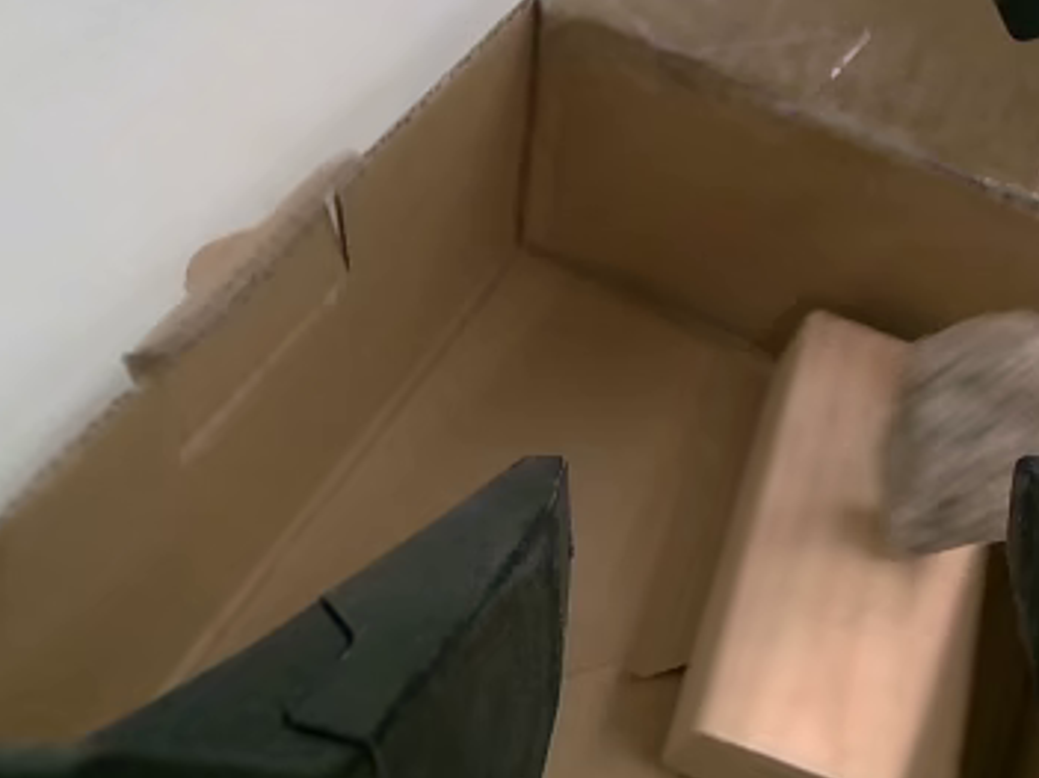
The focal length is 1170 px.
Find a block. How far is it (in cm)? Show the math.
Position in the image: (821, 711)
Endpoints: (727, 542), (978, 614)
Size in the image = sqrt((978 - 727)^2 + (614 - 542)^2) = 261 px
Real size: about 6.4 cm
Depth = focal length * real size / size in the image = 1170 * 6.4 / 261 = 28.7 cm
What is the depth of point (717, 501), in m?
0.338
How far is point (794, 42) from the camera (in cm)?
28.9
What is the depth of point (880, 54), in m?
0.285
